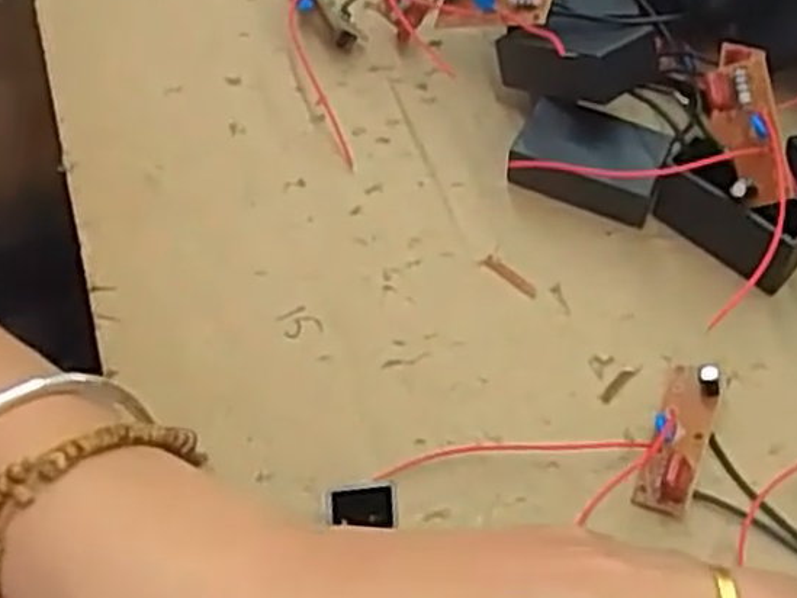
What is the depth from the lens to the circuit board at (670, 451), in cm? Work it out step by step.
Edges: (703, 364), (655, 513)
Physical size across the line of sight ≈ 4.4 cm
Apparent size = √((703 - 655)² + (513 - 364)²) = 157 px
Focal length ≈ 1050 px
Distance = focal length · physical size / apparent size = 1050 · 4.4 / 157 = 29.4 cm
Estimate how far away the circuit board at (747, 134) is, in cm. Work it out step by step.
Edges: (729, 43), (763, 206)
Physical size across the line of sight ≈ 5.0 cm
Apparent size = √((763 - 729)² + (206 - 43)²) = 167 px
Distance = focal length · physical size / apparent size = 1050 · 5.0 / 167 = 31.4 cm
